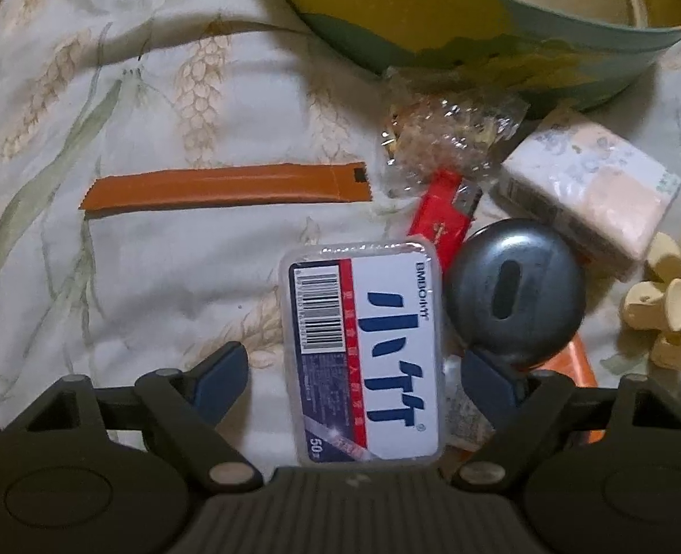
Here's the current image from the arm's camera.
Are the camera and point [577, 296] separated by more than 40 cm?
No.
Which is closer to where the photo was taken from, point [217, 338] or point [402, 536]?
Point [402, 536].
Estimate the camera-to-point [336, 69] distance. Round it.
19 cm.
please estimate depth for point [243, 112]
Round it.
18 cm.
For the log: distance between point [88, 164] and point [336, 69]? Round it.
13 cm.
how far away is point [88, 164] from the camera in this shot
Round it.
17 cm.
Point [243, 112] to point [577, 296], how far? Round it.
16 cm.
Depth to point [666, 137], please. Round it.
20 cm.
